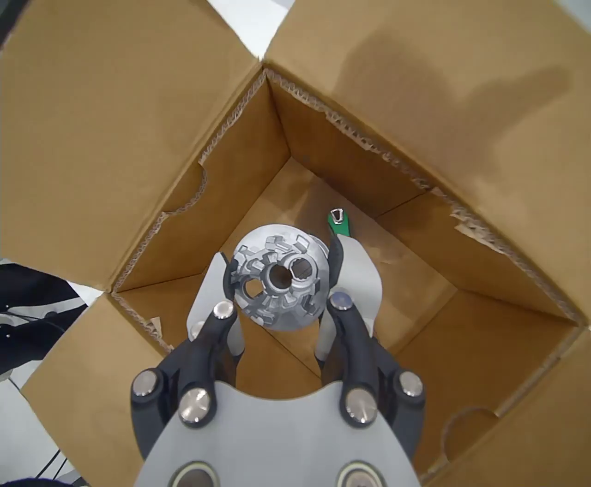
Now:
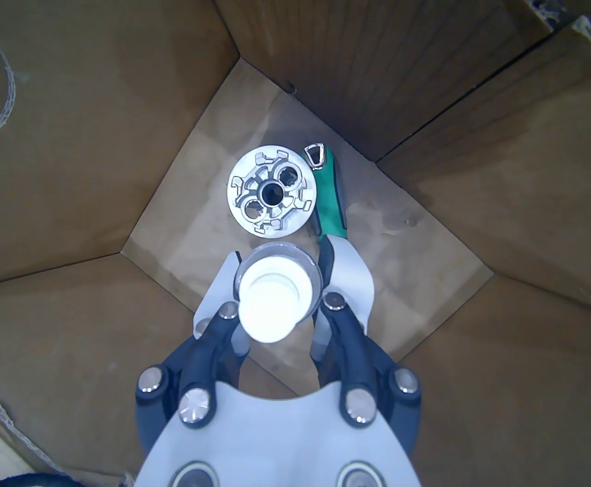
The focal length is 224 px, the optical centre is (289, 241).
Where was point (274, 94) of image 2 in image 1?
[311, 178]
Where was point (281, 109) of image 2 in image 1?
[315, 186]
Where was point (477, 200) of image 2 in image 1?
[428, 243]
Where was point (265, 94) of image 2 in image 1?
[306, 177]
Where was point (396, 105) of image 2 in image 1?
[380, 199]
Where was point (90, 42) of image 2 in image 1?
[237, 168]
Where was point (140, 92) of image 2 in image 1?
[246, 184]
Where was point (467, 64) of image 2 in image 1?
[403, 195]
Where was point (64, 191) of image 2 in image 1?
[202, 236]
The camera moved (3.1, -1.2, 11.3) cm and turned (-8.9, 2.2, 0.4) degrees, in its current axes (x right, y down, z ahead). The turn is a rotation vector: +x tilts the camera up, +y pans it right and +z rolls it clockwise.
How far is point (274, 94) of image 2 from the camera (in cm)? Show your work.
Match in image 1: (311, 178)
Lens distortion: too large to triangulate
Depth ≈ 18.7 cm
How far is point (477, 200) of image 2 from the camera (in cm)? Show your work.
Match in image 1: (428, 243)
Lens distortion: too large to triangulate
Depth ≈ 11.9 cm
